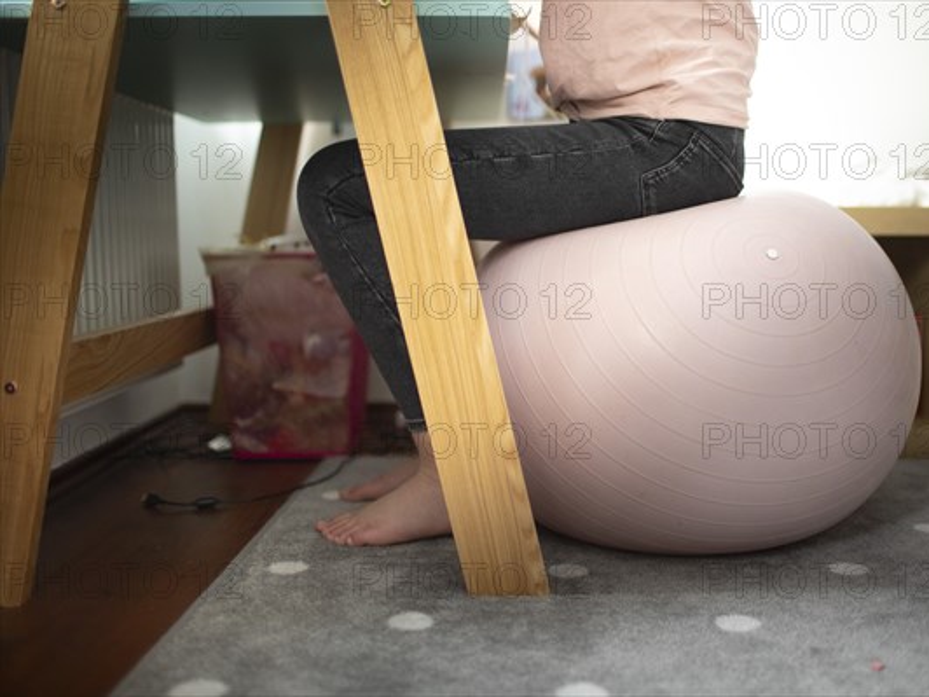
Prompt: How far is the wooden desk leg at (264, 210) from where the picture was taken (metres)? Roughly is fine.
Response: 3.0 metres

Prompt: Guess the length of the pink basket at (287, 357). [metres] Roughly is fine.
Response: 0.4 metres

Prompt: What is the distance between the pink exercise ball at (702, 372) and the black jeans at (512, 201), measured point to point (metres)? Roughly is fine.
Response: 0.3 metres

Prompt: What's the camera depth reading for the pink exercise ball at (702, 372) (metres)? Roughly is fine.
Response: 1.9 metres

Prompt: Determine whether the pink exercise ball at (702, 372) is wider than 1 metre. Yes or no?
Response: no

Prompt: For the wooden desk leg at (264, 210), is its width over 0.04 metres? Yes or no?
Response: yes

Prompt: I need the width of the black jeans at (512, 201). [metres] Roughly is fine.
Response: 0.4 metres

